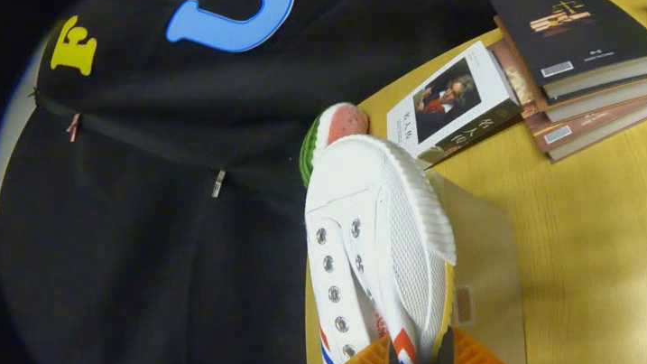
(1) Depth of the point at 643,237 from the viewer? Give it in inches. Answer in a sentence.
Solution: The photo places the point at 643,237 at a depth of 6.6 inches.
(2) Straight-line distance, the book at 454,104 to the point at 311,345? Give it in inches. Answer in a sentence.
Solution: From the book at 454,104 to the point at 311,345 it is 27.2 inches.
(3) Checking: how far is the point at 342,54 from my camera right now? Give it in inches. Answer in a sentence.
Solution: The point at 342,54 sits 30.3 inches from the camera.
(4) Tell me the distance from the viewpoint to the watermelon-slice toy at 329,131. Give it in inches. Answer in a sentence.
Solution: The photo places the watermelon-slice toy at 329,131 at a depth of 24.4 inches.
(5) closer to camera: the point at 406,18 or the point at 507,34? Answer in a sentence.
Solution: Depth-wise, of the point at 406,18 and the point at 507,34, the nearer is the point at 507,34.
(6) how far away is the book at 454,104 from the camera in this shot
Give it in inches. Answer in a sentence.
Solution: The book at 454,104 appears at a camera distance of 16.3 inches.
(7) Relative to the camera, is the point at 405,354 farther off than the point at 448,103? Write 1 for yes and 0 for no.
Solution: 0
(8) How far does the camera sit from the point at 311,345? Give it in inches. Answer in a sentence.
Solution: From where the picture was taken, the point at 311,345 is about 25.3 inches away.
